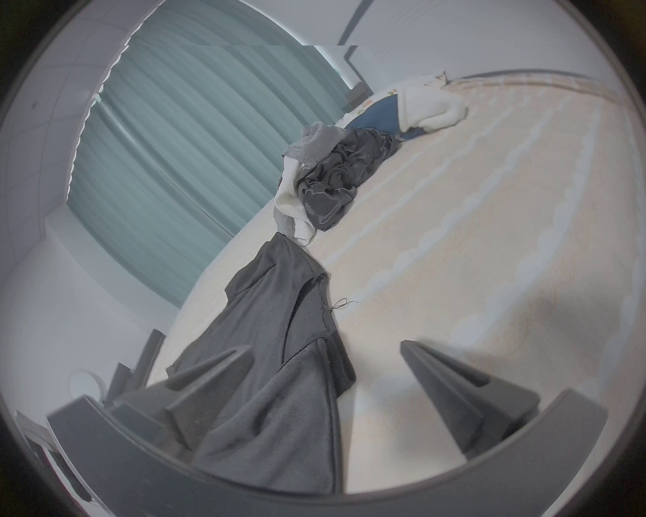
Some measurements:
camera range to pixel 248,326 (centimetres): 23
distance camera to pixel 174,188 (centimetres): 124
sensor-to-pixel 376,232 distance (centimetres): 19
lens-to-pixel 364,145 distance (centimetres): 30
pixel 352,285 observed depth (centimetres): 17
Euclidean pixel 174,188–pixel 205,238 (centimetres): 57
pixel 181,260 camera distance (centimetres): 163
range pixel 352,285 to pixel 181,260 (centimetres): 218
